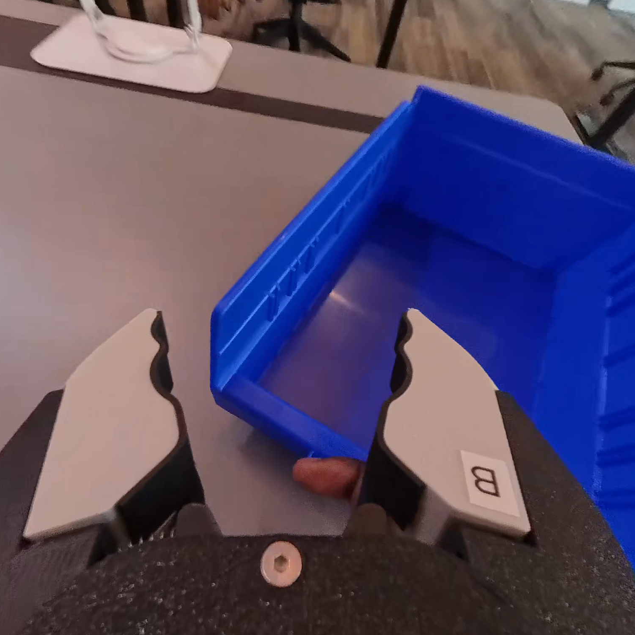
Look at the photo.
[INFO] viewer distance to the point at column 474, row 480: 0.07 m.
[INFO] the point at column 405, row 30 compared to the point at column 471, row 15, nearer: The point at column 405, row 30.
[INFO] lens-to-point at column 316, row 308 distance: 0.28 m.
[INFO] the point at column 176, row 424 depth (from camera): 0.07 m.
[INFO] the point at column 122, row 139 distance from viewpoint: 0.35 m.
